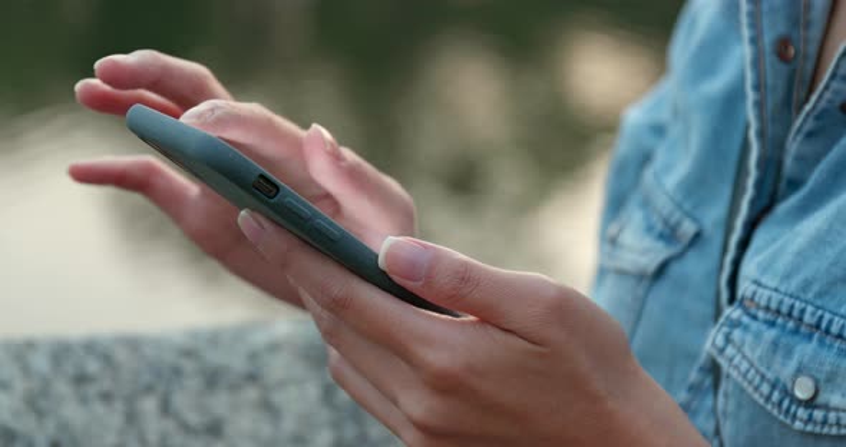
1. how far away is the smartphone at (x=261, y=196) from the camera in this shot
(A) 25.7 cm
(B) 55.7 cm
(B) 55.7 cm
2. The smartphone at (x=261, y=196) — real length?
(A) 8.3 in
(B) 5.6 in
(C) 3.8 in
(B) 5.6 in
